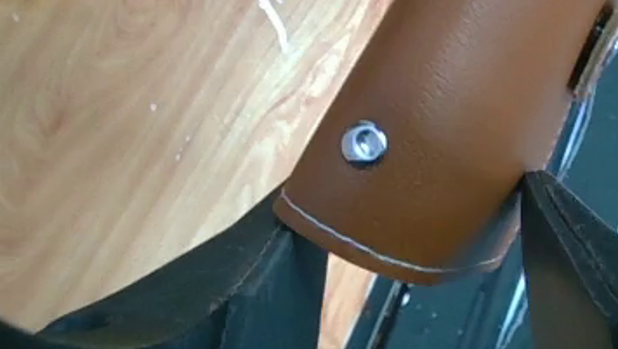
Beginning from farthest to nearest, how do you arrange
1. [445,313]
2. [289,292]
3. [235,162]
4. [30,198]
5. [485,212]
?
[445,313] → [235,162] → [30,198] → [485,212] → [289,292]

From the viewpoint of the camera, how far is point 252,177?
37.7cm

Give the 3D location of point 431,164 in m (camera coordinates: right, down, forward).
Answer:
(0.018, -0.002, 0.111)

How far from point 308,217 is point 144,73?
266 millimetres

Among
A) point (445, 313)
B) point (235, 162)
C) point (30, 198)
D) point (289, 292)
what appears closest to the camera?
point (289, 292)

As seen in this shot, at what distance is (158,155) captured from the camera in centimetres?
36.4

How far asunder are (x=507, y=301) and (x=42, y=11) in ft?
0.917

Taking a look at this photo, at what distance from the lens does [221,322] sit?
0.079 metres

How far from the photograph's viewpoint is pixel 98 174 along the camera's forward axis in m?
0.356

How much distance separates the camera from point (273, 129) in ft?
1.250

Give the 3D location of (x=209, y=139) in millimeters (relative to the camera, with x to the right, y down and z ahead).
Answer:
(-46, -17, 371)

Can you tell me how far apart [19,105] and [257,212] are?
25.6 centimetres

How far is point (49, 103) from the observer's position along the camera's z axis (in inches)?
13.76

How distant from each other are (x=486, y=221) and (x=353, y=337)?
0.283 m

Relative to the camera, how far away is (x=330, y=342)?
0.389m

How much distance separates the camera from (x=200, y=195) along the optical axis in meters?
0.370

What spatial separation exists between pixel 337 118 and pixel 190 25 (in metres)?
0.271

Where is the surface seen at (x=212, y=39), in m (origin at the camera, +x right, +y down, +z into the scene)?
(-0.046, -0.066, 0.373)

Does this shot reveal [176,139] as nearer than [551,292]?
No

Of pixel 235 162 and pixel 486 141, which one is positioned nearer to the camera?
pixel 486 141

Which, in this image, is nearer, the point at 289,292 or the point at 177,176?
the point at 289,292

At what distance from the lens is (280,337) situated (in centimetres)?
9.2

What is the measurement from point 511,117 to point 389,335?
11.78 inches
